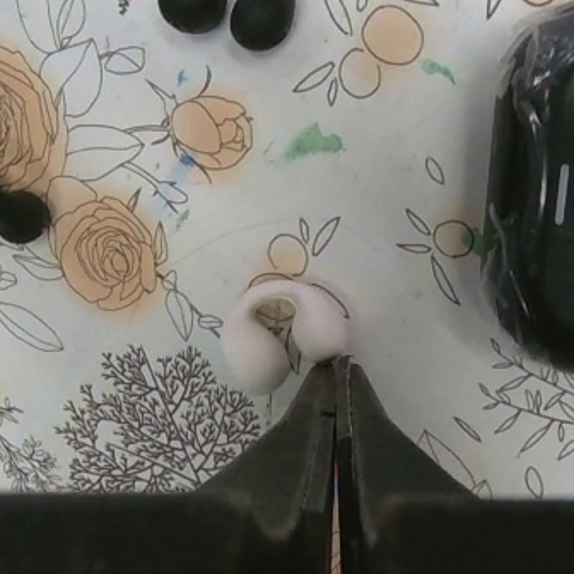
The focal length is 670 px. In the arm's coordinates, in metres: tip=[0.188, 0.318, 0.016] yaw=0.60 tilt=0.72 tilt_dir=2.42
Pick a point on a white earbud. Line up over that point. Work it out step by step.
White earbud: pixel (258, 363)
Spot straight below the gripper: (341, 375)
Offset right in the picture ≈ -0.019 m
Offset up in the picture ≈ 0.003 m
Picture right, in the arm's axes = (cos(yaw), sin(yaw)) = (cos(0.60), sin(0.60)) = (0.825, 0.565)
Picture up, in the arm's axes = (-sin(yaw), cos(yaw)) = (-0.565, 0.825)
Move = offset right * picture right + offset up * picture up = -0.019 * (0.825, 0.565) + 0.003 * (-0.565, 0.825) = (-0.017, -0.008) m
New position = tip + move = (0.188, 0.318) + (-0.017, -0.008) = (0.171, 0.310) m
Length of the move = sqrt((-0.017)^2 + (-0.008)^2) = 0.019 m
Lined up before moving (within 0.02 m)? 0.019 < 0.02, so yes
